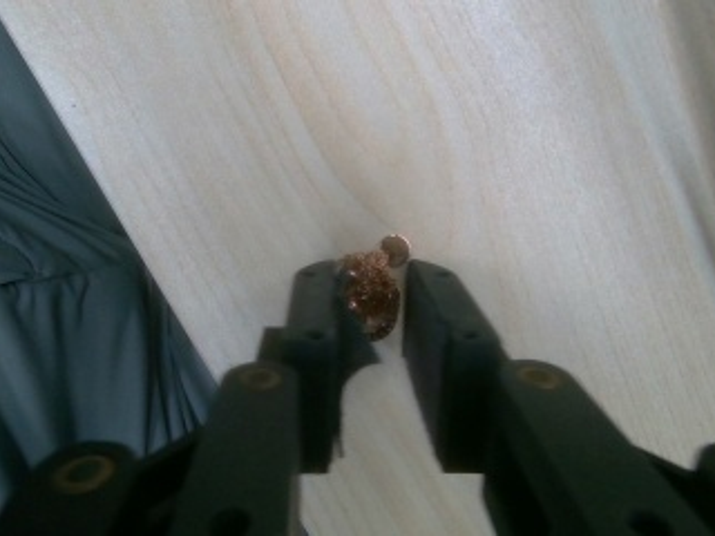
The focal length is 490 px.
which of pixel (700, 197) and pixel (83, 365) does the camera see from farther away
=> Pixel (83, 365)
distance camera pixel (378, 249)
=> 0.106 metres
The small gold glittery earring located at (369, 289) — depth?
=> 0.092 metres
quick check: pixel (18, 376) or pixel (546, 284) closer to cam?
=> Pixel (546, 284)
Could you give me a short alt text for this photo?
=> Dark gripper around a small glittery coppery object
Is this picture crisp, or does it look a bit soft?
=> It looks a bit soft, with little fine detail.
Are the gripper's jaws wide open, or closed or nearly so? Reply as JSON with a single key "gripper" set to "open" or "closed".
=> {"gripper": "closed"}
